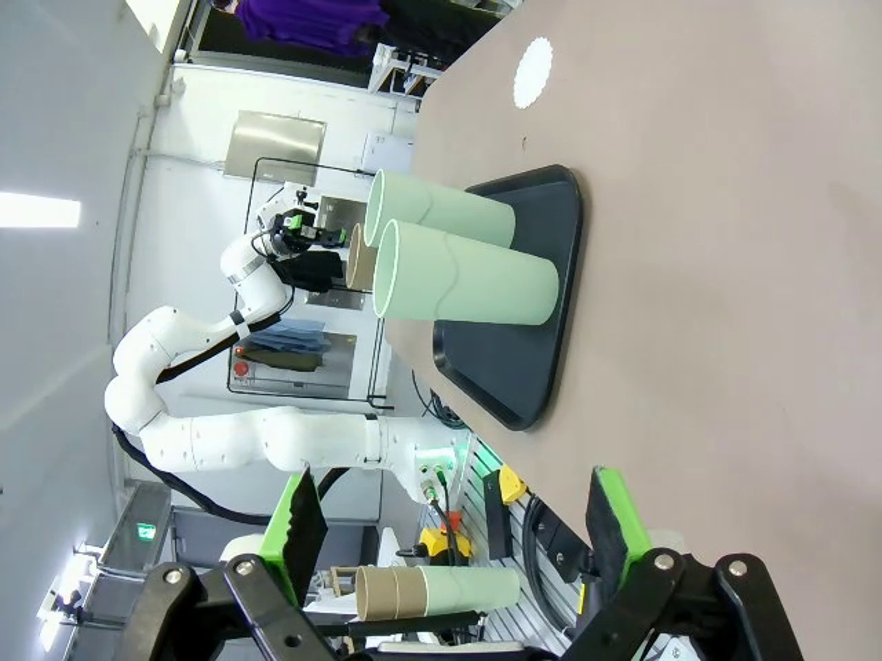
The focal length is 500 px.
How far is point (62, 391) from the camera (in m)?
2.766
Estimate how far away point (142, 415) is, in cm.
82.7
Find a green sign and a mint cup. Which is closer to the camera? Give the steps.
Green sign: pixel (145, 529), depth ≈ 372.9 cm
Mint cup: pixel (405, 198), depth ≈ 49.2 cm
Depths: 49.2 < 372.9
Closer to the camera: mint cup
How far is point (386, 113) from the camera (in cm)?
408.4
